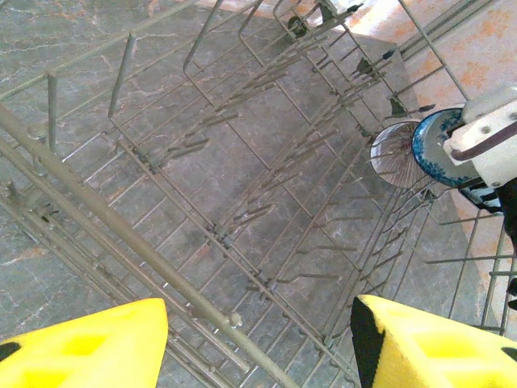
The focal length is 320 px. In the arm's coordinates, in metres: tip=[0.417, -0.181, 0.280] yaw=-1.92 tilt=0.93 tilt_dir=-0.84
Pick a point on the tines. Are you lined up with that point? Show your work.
Tines: pixel (235, 115)
Spot straight below the gripper: (226, 311)
Error right in the picture ≈ 0.116 m
Error up in the picture ≈ 0.243 m
Picture right, in the arm's axes = (cos(yaw), sin(yaw)) = (cos(-1.92), sin(-1.92)) = (-0.342, -0.940)
Picture up, in the arm's axes = (-sin(yaw), cos(yaw)) = (0.940, -0.342)
Move = error right · picture right + error up · picture up = 0.116 · (-0.342, -0.940) + 0.243 · (0.940, -0.342) = (0.189, -0.192) m
Target = tip + move = (0.417, -0.181) + (0.189, -0.192) = (0.606, -0.373) m
Distance to move = √(0.189² + (-0.192)²) = 0.269 m
Lined up (within 0.02 m)? 0.269 ≥ 0.02, so no
